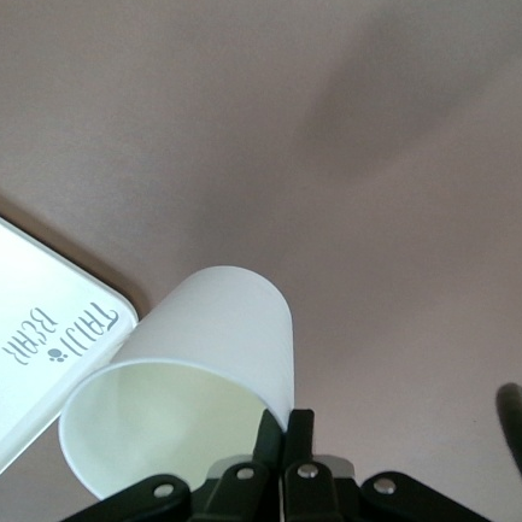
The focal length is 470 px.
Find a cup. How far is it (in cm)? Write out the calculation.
Pixel: (180, 399)
Opposite edges: (94, 494), (286, 303)
Size in the image = √((286 - 94)² + (494 - 303)²) = 271 px
Physical size ≈ 10.2 cm
Depth = focal length × physical size / size in the image = 470 × 10.2 / 271 = 17.7 cm
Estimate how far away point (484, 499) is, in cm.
51.6
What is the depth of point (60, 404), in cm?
40.7
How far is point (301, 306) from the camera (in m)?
0.366
